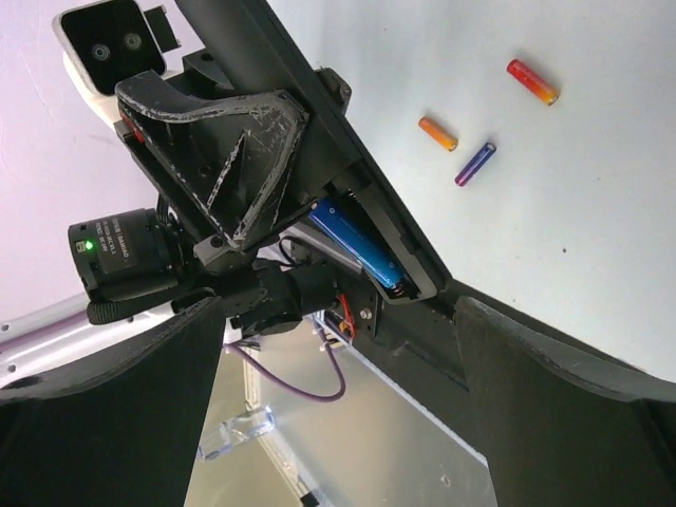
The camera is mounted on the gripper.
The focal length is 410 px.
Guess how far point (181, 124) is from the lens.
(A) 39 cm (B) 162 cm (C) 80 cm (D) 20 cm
(D) 20 cm
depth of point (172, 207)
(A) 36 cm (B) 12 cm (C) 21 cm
(C) 21 cm
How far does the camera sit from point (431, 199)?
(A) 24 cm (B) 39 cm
(B) 39 cm
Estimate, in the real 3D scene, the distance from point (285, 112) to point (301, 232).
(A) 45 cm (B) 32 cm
(A) 45 cm
